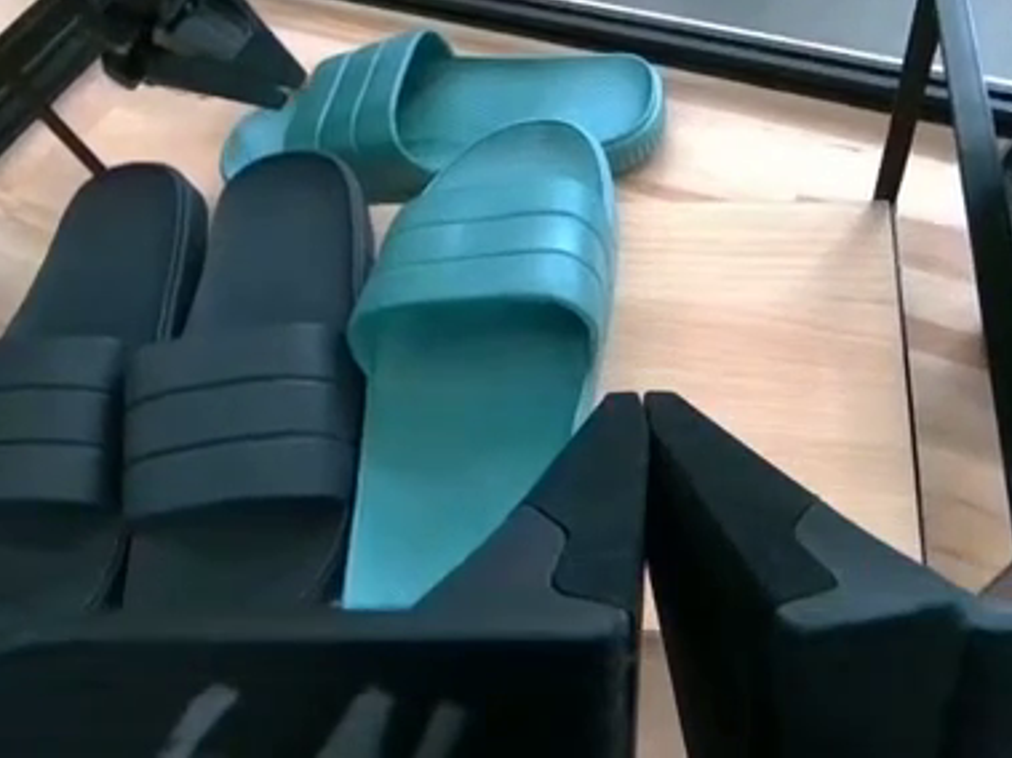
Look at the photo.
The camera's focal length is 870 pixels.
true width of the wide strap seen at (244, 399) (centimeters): 9.0
